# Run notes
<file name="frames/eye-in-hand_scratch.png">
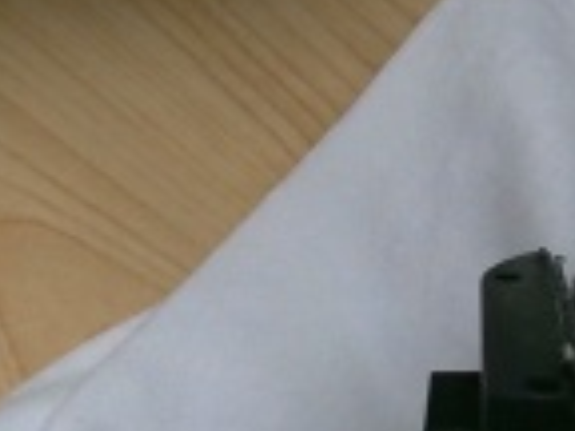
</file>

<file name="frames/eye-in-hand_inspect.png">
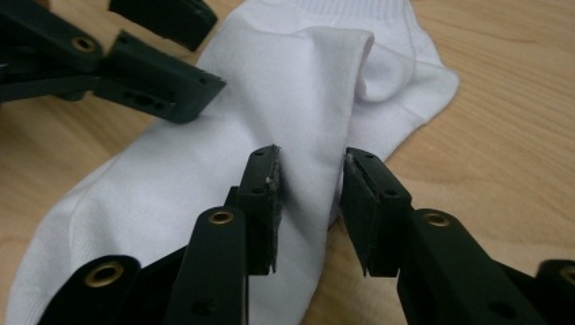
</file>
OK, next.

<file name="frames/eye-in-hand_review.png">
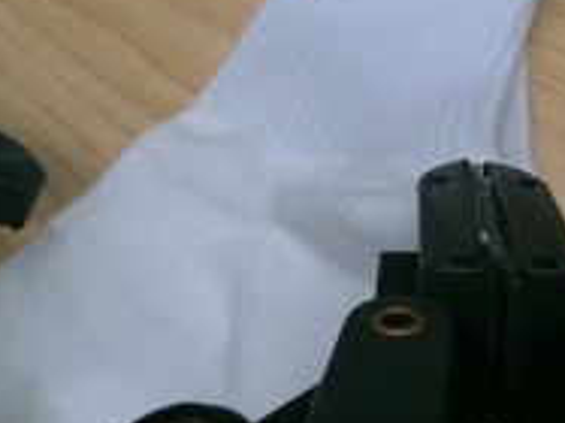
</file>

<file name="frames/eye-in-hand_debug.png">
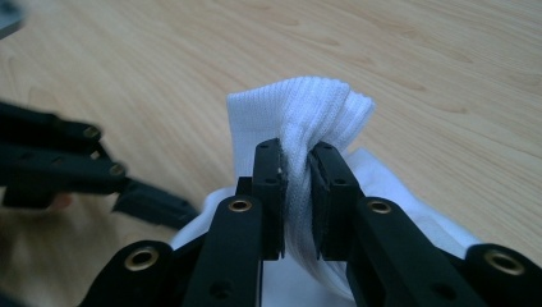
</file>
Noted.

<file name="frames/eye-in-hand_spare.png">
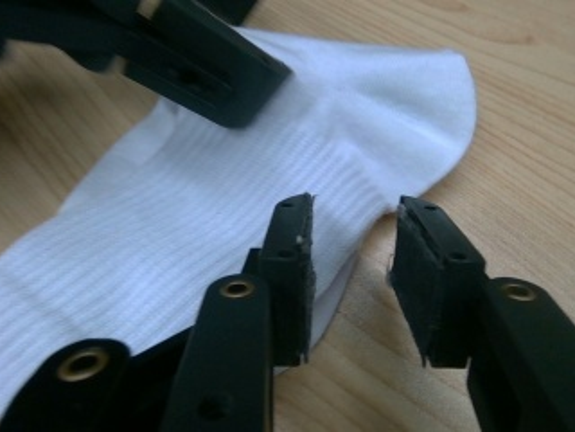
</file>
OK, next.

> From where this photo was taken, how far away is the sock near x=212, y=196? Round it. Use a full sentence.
The z-distance from the camera to the sock near x=212, y=196 is 5 inches.
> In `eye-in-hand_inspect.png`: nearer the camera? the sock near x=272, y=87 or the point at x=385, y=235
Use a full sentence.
Depth-wise, of the sock near x=272, y=87 and the point at x=385, y=235, the nearer is the point at x=385, y=235.
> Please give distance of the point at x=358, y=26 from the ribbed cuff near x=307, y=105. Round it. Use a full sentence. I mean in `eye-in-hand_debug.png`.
The actual distance between the point at x=358, y=26 and the ribbed cuff near x=307, y=105 is close to 8 inches.
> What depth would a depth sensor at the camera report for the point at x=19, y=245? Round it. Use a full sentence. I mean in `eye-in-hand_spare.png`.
The image puts the point at x=19, y=245 at a depth of 5 inches.
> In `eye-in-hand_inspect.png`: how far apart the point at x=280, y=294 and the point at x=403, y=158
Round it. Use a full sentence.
The straight-line distance between the point at x=280, y=294 and the point at x=403, y=158 is 3 inches.
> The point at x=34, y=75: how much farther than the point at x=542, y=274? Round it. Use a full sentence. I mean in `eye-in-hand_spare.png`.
Measured from the camera, the point at x=34, y=75 sits behind the point at x=542, y=274 by 3 inches.
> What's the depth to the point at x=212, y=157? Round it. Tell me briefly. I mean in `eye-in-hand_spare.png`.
The point at x=212, y=157 sits 6 inches from the camera.
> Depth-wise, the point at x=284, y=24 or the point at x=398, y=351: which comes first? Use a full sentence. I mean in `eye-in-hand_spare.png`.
Of the point at x=284, y=24 and the point at x=398, y=351, the shallower in depth is the point at x=398, y=351.
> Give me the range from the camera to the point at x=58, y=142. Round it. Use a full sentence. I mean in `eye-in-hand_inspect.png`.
The camera is separated from the point at x=58, y=142 by 5 inches.
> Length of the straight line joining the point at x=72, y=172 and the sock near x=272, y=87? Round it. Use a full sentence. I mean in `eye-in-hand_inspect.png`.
The 3D distance between the point at x=72, y=172 and the sock near x=272, y=87 comes to 3 inches.
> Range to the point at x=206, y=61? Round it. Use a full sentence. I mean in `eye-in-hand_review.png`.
The distance between the lens and the point at x=206, y=61 is 7 inches.
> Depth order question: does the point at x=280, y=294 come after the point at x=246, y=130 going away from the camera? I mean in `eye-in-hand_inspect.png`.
no
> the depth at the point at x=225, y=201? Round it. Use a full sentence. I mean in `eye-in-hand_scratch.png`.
Looking through the camera, the point at x=225, y=201 is about 6 inches away.
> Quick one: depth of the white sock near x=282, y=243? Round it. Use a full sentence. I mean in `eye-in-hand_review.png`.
Measured from the camera, the white sock near x=282, y=243 is 6 inches away.
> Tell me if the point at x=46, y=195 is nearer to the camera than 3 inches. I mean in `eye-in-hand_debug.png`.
no
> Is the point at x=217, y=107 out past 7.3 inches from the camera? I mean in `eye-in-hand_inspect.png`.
no
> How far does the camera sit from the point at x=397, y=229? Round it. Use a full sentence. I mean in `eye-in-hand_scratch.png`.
The camera sees the point at x=397, y=229 at a depth of 5 inches.
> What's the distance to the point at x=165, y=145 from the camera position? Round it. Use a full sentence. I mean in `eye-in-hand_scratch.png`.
The estimated depth of the point at x=165, y=145 from the camera is 6 inches.
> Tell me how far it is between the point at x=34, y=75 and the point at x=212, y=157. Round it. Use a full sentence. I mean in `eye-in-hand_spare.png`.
As the crow flies, the point at x=34, y=75 to the point at x=212, y=157 is 4 inches.
